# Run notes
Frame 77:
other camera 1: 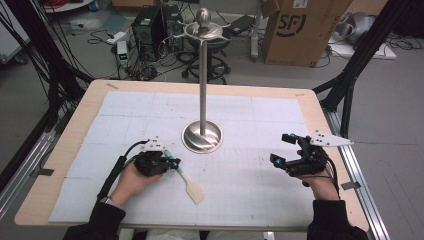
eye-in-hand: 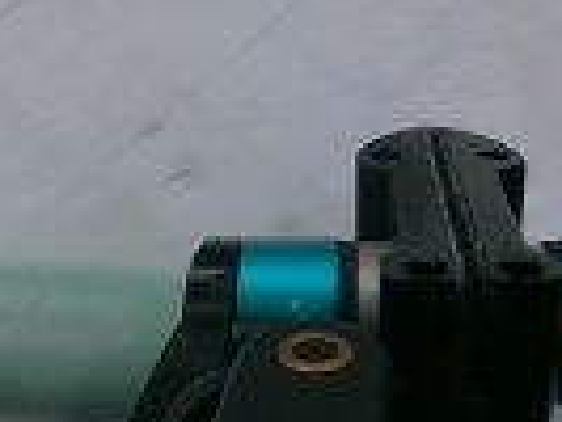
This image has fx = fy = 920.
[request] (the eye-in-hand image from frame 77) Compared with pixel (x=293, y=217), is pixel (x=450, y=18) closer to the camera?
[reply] No
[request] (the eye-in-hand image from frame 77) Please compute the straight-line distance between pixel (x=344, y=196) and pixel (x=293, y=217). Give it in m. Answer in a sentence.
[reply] A string stretched from pixel (x=344, y=196) to pixel (x=293, y=217) would measure 0.009 meters.
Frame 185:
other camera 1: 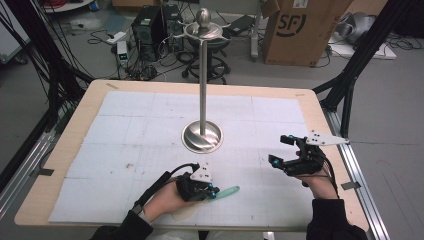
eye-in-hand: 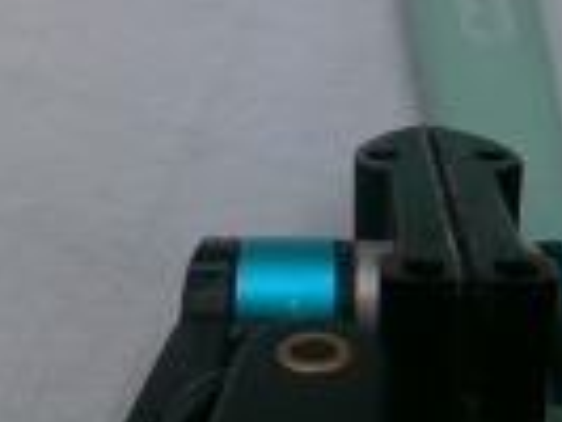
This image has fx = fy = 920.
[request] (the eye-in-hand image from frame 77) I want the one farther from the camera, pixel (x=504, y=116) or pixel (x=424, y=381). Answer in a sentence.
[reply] Checking pixel (x=504, y=116) against pixel (x=424, y=381), the farther from the camera turns out to be pixel (x=504, y=116).
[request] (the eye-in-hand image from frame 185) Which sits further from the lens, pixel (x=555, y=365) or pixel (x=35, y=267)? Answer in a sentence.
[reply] Between pixel (x=35, y=267) and pixel (x=555, y=365), the one lying at greater depth is pixel (x=35, y=267).
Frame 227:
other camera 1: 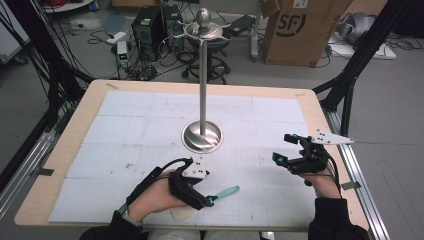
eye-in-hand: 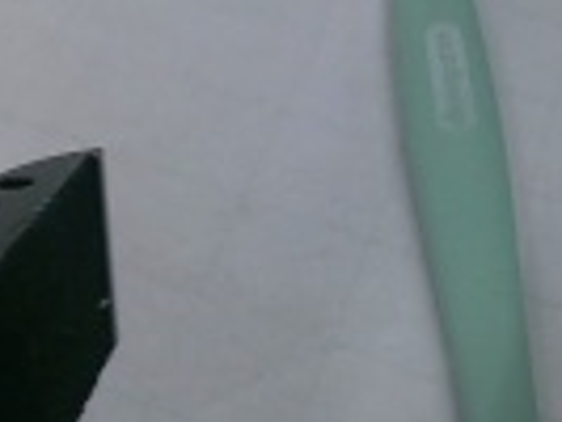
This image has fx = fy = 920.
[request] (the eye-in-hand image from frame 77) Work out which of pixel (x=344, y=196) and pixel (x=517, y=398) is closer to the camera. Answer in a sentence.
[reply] Between pixel (x=344, y=196) and pixel (x=517, y=398), the one closer to the camera is pixel (x=517, y=398).
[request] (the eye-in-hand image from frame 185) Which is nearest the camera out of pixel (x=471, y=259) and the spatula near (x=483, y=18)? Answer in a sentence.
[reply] The nearer to the camera, of pixel (x=471, y=259) and the spatula near (x=483, y=18), is pixel (x=471, y=259).
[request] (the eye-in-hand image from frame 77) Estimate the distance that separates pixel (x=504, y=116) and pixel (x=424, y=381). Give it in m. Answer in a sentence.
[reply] In the real scene, pixel (x=504, y=116) and pixel (x=424, y=381) are separated by 0.083 meters, point to point.
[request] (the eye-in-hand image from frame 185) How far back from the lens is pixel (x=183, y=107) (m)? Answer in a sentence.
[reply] Looking through the camera, pixel (x=183, y=107) is about 0.121 meters away.
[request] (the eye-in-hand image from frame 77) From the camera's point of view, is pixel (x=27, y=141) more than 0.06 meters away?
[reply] Yes
